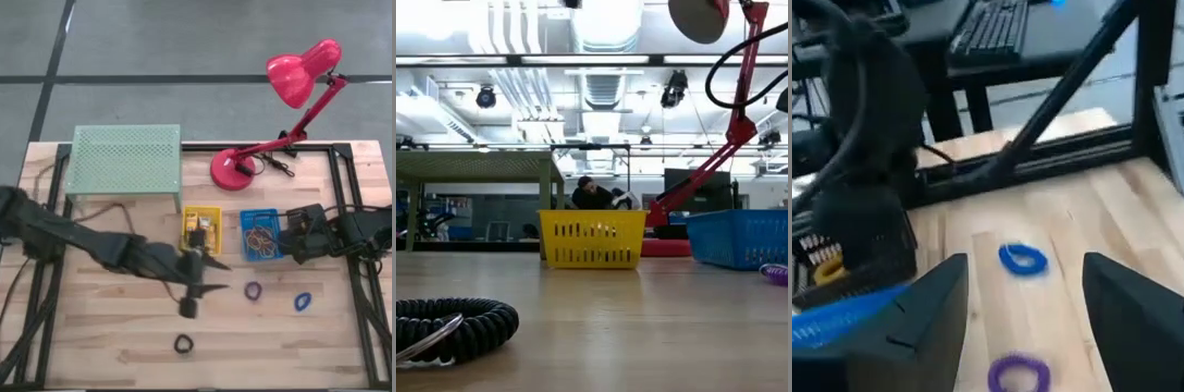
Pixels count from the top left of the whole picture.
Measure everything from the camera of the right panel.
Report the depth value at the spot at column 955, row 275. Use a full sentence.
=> The estimated depth of the spot at column 955, row 275 from the camera is 8.7 centimeters.
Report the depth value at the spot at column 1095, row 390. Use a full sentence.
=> The estimated depth of the spot at column 1095, row 390 from the camera is 31.4 centimeters.
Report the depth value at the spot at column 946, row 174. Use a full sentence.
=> The estimated depth of the spot at column 946, row 174 from the camera is 57.8 centimeters.
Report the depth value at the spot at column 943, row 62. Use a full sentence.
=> The estimated depth of the spot at column 943, row 62 from the camera is 79.7 centimeters.
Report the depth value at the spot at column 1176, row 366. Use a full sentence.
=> The estimated depth of the spot at column 1176, row 366 from the camera is 6.2 centimeters.
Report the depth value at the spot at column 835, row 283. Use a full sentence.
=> The estimated depth of the spot at column 835, row 283 from the camera is 39.8 centimeters.
